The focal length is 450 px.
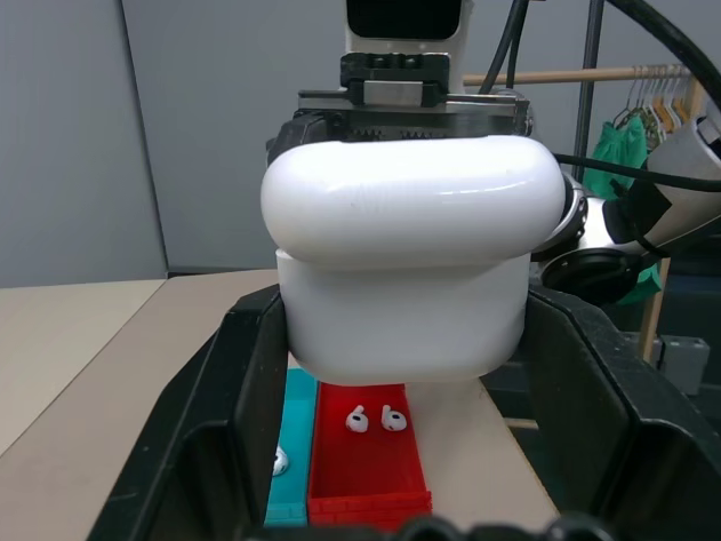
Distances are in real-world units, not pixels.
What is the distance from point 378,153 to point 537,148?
1.07 inches

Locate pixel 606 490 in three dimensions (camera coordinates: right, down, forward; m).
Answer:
(0.035, 0.031, 0.063)

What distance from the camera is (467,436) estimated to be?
12.71 inches

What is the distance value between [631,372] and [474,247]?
29 mm

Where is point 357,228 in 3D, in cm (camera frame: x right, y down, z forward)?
(-0.1, -0.7, 7.2)

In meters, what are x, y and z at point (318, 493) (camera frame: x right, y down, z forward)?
(-0.026, 0.138, 0.273)

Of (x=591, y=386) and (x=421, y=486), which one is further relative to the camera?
(x=421, y=486)

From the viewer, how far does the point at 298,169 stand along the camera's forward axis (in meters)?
0.073

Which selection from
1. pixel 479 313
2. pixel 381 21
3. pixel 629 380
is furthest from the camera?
pixel 381 21

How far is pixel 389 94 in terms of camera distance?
155 millimetres

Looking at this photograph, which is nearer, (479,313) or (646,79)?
(479,313)

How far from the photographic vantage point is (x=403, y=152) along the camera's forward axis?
74 mm

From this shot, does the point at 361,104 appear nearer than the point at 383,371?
No

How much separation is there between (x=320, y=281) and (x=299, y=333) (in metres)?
0.014

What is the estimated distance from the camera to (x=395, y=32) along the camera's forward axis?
6.20 inches

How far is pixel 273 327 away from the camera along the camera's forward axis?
87mm

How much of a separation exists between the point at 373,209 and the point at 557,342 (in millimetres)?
41

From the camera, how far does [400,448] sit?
0.314 meters

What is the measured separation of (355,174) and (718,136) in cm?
28.6

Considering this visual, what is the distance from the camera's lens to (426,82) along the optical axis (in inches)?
6.08

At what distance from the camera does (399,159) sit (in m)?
0.073

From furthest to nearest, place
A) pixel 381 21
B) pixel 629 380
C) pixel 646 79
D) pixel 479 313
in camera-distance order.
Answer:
1. pixel 646 79
2. pixel 381 21
3. pixel 479 313
4. pixel 629 380

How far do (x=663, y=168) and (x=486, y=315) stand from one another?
10.89 inches
